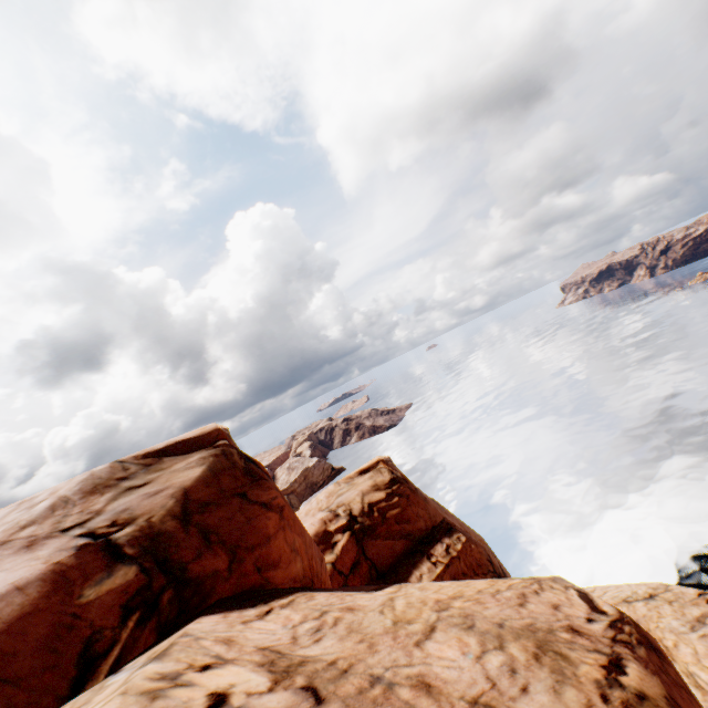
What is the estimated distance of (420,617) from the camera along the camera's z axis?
605 cm

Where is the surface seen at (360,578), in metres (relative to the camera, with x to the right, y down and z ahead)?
(0.34, 12.53, 19.80)

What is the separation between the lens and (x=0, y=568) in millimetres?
6215

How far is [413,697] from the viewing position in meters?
4.32

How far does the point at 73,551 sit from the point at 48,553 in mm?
437

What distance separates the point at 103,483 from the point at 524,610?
991 centimetres

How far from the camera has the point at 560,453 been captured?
183ft

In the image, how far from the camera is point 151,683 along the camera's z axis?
414cm

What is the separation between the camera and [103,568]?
20.6 feet

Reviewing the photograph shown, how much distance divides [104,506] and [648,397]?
74.6 metres

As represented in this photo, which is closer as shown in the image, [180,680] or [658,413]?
[180,680]

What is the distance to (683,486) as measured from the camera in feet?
124

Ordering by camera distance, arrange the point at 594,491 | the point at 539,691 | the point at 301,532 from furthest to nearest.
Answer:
the point at 594,491
the point at 301,532
the point at 539,691

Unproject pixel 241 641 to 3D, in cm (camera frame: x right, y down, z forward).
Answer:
(-169, 431, 532)

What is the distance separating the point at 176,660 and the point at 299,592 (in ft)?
10.2

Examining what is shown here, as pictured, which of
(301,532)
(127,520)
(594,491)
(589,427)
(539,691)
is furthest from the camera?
(589,427)

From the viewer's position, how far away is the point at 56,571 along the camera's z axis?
593 cm

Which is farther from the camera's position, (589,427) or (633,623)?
(589,427)

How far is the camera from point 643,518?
3634 centimetres

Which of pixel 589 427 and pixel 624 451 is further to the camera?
pixel 589 427

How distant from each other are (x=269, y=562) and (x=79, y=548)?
3861 millimetres

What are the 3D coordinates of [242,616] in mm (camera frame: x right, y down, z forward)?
(-1959, 4630, 6238)

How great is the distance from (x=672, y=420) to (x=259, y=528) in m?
62.5
